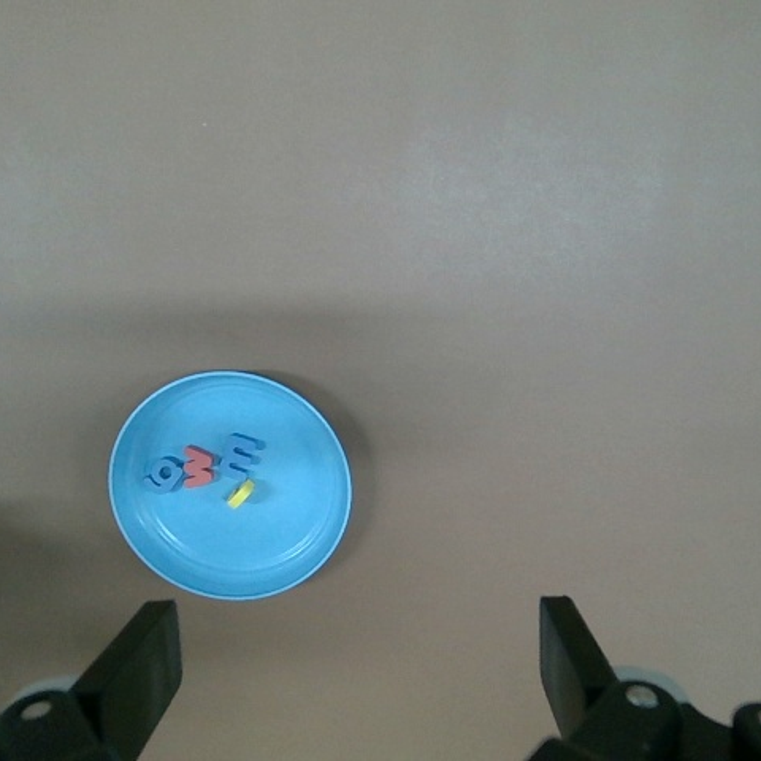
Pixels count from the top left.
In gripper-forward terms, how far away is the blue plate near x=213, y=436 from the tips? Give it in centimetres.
34.6 centimetres.
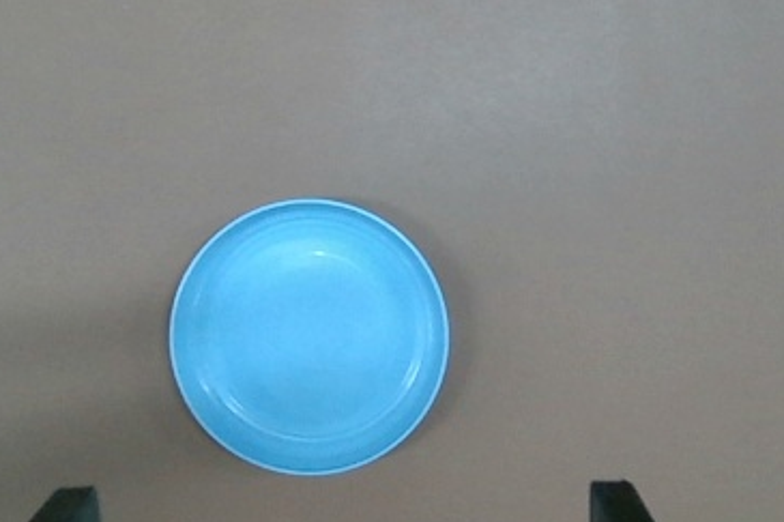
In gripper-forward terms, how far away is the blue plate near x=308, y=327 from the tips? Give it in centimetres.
43.6 centimetres.
